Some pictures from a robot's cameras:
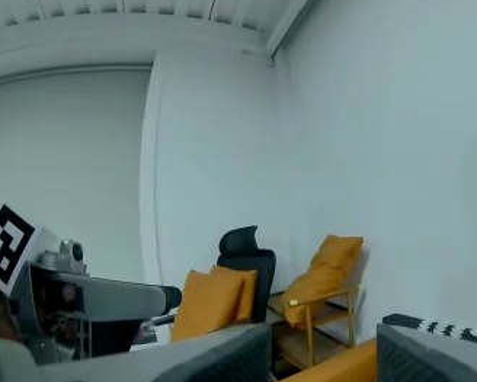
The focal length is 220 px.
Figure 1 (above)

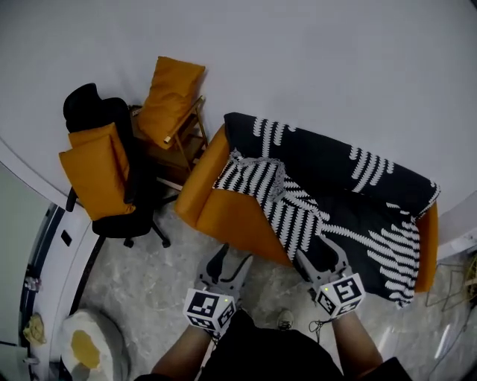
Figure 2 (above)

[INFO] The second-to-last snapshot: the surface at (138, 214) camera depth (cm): 154.4
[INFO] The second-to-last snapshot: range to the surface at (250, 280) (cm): 105.8
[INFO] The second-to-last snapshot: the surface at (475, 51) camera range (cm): 38.8
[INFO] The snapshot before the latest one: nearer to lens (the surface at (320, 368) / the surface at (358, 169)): surface at (320, 368)
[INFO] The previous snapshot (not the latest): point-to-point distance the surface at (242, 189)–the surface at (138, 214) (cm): 71.7
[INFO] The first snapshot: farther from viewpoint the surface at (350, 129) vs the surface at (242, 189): surface at (242, 189)
